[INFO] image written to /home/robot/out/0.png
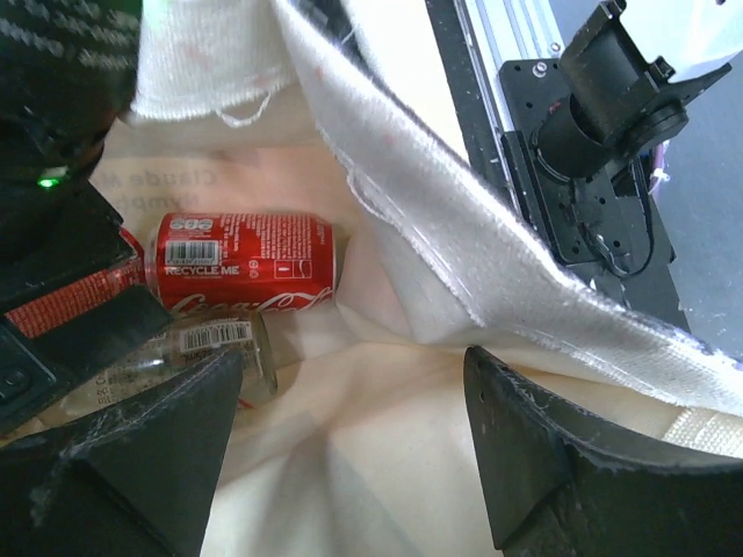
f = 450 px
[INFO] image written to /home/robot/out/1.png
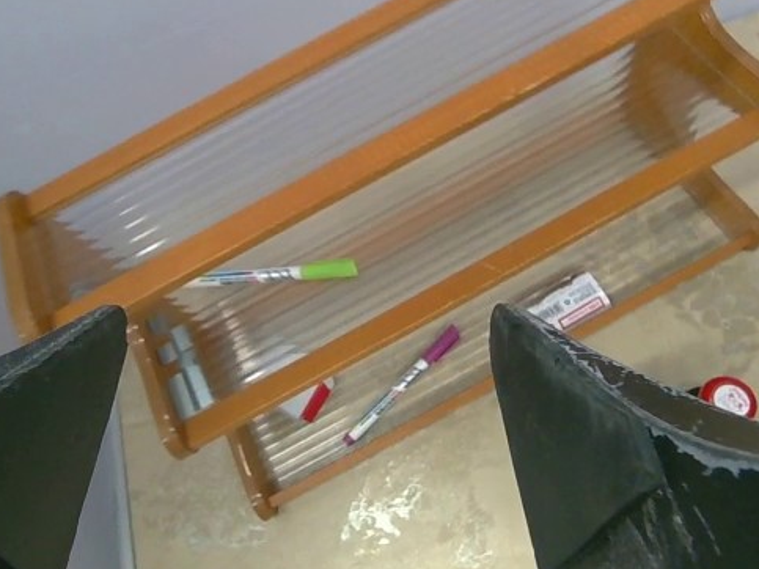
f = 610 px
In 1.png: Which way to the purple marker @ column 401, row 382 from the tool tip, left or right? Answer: right
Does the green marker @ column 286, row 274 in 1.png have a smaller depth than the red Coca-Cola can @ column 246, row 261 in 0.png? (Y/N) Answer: N
